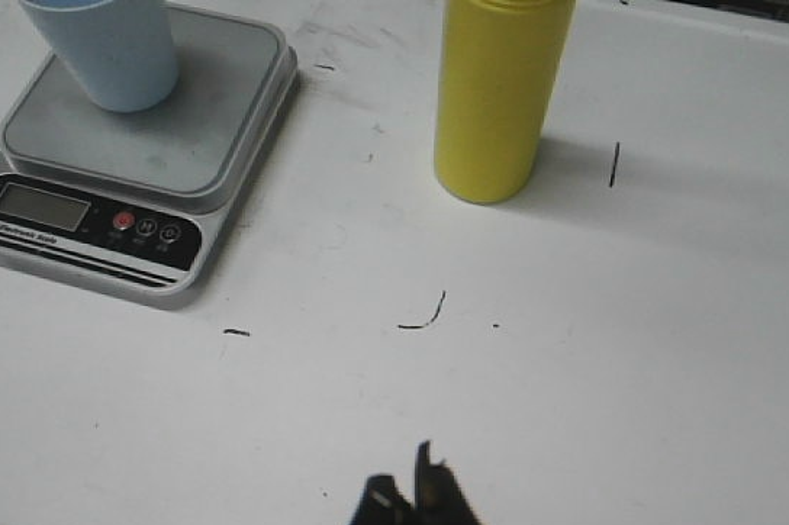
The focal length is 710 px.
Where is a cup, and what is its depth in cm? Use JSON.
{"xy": [105, 52], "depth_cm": 37.7}
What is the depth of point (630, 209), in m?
0.449
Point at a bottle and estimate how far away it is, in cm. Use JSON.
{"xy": [495, 93], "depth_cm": 36.3}
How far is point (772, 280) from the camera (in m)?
0.426
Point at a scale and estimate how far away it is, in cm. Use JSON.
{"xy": [134, 144], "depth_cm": 42.0}
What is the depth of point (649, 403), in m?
0.388
